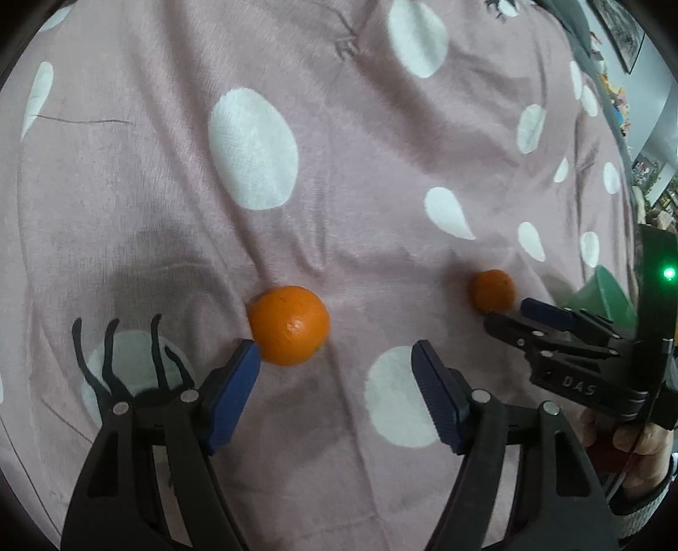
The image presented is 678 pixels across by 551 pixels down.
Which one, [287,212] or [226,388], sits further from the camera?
[287,212]

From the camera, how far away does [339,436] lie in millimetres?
126

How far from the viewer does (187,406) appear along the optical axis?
0.065 meters

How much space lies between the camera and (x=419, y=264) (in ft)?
0.617

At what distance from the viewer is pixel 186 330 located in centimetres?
10.6

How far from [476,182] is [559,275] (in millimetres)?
218

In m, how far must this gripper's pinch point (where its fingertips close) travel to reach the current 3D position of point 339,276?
0.052

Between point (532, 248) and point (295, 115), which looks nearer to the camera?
point (295, 115)

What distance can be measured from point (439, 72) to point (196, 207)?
0.203 m

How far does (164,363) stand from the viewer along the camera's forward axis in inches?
3.91

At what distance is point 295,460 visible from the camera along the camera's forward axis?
11.1cm

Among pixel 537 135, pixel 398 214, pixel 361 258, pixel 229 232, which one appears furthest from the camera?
pixel 537 135

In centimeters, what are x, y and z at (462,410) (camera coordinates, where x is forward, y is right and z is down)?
(6.5, 3.7, 4.0)

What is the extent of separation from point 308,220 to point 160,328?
3.99 inches

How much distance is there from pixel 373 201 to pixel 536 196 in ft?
1.081

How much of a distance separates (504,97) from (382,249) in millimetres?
213

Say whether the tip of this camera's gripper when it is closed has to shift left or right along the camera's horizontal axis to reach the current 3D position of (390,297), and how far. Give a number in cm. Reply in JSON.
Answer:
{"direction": "right", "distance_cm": 3.7}

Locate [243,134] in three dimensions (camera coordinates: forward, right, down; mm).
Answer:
(114, -50, -75)

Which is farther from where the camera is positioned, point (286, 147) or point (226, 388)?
point (286, 147)

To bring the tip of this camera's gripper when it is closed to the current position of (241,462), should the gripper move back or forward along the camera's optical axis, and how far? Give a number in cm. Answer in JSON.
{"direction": "back", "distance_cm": 3.2}

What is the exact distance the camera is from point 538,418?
2.24 inches

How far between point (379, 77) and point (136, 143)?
16.4 centimetres

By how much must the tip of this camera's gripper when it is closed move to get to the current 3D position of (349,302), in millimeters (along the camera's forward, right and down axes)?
(47, 7, -18)

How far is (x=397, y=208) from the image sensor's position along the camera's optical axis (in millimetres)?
193

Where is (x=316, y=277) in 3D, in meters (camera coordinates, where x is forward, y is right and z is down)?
(0.161, -0.014, 0.000)

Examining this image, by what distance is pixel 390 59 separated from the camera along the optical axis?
135mm

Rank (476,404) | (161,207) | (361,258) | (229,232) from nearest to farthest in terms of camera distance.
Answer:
(476,404) → (161,207) → (229,232) → (361,258)
